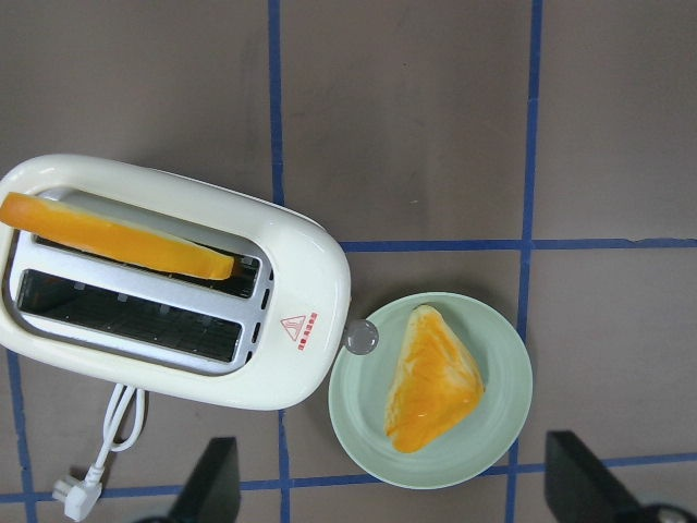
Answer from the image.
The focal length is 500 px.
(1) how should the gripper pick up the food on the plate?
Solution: Close gently on opposite sides of the wedge so it doesn't get squashed, and lift straight up.
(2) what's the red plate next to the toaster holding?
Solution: The plate is actually pale green, and it holds a triangular orange and cream piece that looks like bread.
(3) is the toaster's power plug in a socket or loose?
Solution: Loose, lying on the tiles
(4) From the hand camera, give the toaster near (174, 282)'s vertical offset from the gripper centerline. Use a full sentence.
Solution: Viewed through the wrist-mounted camera, the toaster near (174, 282) is displaced vertically from the gripper's boresight by 3.2 cm up.
